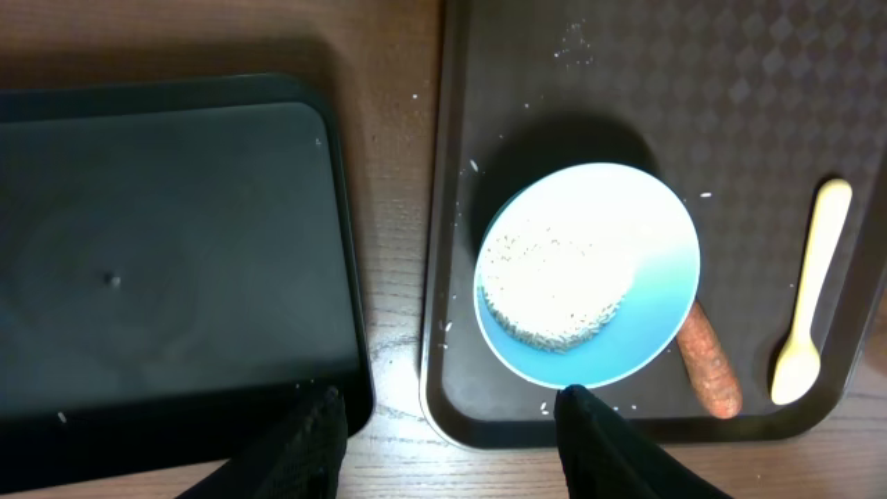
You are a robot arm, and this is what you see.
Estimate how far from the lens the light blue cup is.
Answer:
24.3cm
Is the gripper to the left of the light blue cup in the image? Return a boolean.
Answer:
true
